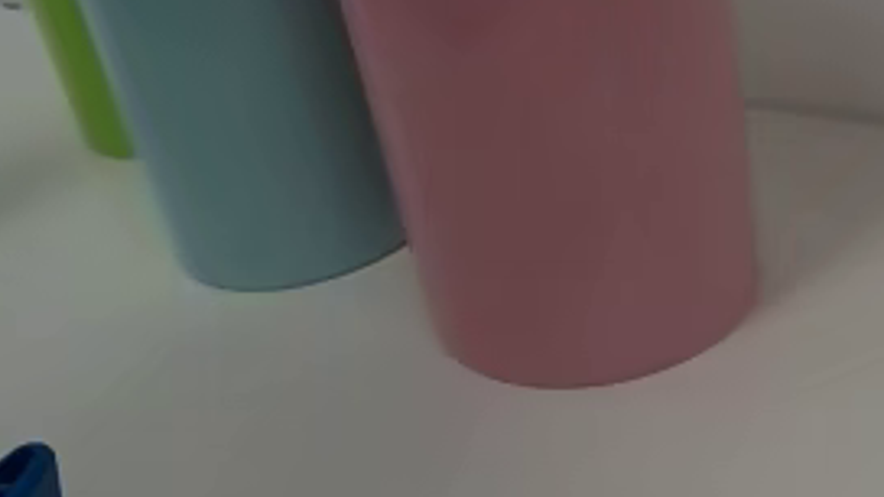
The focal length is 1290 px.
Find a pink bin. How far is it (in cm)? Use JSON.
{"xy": [537, 14], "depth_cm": 42.6}
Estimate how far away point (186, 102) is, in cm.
56.1
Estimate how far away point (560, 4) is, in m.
0.424
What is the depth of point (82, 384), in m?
0.569
